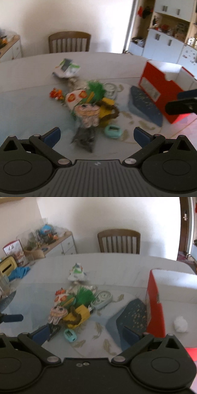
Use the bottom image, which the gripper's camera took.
What would you say the width of the teal clip @ x=70, y=335 is? [cm] Round it. ~3 cm
Is the dark blue speckled lid @ x=133, y=317 farther from the camera than the green tuft @ x=85, y=295, or is it the other way around? the green tuft
